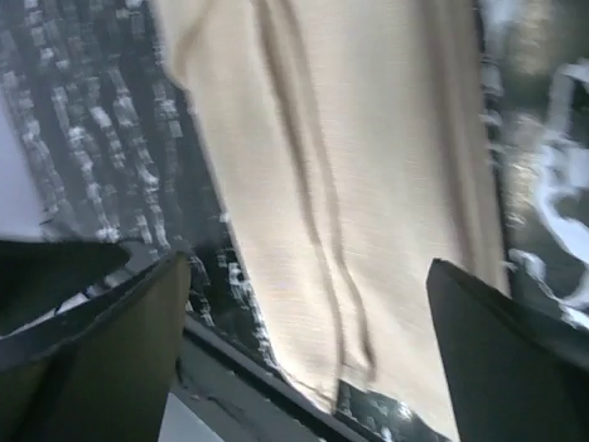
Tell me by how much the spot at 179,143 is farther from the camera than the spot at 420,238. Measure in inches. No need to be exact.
6 in.

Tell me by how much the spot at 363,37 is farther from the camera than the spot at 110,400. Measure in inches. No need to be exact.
3 in.

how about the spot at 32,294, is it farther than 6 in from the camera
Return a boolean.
True

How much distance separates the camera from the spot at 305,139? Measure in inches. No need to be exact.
9 in.

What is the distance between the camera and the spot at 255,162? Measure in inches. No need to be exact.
10 in.

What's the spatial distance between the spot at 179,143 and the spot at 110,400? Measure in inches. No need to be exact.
11 in.

